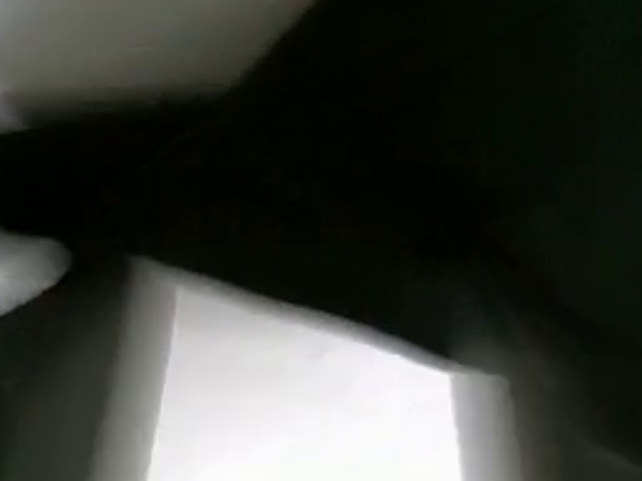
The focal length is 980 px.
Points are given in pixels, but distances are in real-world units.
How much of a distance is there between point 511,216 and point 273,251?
0.117 ft

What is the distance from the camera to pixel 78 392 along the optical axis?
102 mm

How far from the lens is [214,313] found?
6.48 inches

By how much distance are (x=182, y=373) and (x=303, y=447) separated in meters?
0.048

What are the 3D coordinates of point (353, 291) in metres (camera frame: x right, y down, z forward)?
(0.005, 0.008, 0.158)

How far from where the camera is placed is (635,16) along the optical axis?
11.1cm

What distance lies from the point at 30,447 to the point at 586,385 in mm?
48

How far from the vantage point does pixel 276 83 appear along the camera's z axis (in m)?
0.117

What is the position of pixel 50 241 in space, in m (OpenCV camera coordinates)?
(-0.039, 0.000, 0.143)

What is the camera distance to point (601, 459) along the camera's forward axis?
0.065m

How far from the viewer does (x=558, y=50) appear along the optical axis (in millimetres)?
115

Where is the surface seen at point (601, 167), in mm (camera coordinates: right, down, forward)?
(39, -10, 133)

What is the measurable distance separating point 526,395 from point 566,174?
0.175 feet

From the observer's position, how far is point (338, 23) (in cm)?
11.0

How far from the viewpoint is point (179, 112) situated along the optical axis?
120 mm

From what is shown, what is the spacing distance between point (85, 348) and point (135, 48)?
0.113ft

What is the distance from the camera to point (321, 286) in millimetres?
157
